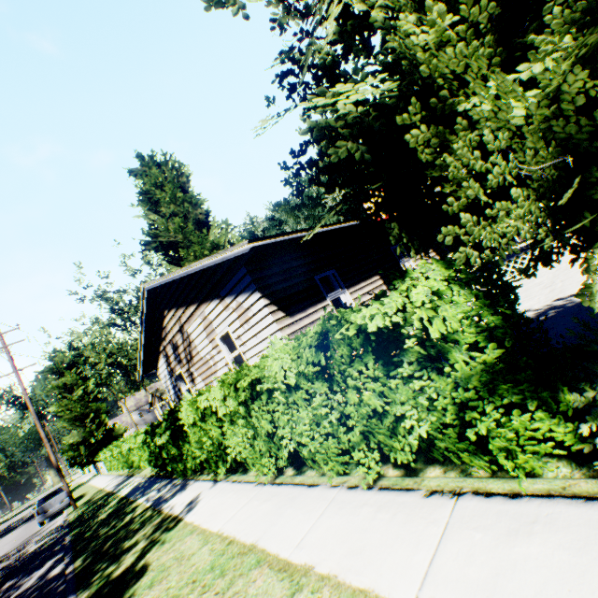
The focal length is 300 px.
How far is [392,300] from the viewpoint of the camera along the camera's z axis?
3.12 meters

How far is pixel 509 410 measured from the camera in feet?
12.1

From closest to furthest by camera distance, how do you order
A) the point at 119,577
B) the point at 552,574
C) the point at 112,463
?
the point at 552,574 < the point at 119,577 < the point at 112,463

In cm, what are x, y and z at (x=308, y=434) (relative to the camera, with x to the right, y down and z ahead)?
(16, 224, 493)

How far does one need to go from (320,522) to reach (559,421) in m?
2.90

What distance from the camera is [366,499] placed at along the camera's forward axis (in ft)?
12.2

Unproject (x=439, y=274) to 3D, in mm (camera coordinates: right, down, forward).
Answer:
(1375, -242, 2924)

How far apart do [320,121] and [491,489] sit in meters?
3.62

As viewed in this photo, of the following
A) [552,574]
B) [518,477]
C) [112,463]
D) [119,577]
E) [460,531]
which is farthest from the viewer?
[112,463]

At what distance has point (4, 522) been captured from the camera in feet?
162

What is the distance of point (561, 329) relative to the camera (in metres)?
5.48

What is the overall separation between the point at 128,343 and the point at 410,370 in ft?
235

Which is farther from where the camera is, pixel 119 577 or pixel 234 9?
pixel 119 577

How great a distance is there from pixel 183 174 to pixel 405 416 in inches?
947

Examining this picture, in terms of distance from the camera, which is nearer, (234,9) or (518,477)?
(234,9)

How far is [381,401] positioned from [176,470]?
926cm

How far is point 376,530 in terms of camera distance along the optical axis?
124 inches

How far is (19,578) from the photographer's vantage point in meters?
9.71

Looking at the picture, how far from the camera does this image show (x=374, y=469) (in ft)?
12.5

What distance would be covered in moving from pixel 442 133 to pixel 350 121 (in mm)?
694

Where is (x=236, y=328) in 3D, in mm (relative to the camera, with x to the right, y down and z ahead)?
(-1796, 851, 8641)

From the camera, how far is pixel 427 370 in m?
3.25
